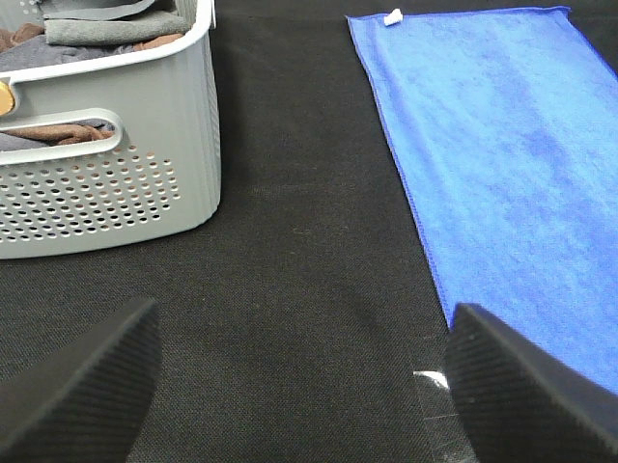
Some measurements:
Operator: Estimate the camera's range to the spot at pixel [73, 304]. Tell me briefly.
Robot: 39.5 cm, roughly.
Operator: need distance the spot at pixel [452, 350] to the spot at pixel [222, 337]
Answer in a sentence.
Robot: I'd say 28.9 cm.
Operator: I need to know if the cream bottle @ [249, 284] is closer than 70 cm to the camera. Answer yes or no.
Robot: I don't see a cream bottle.
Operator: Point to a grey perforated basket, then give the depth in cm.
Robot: [107, 184], 36.1 cm
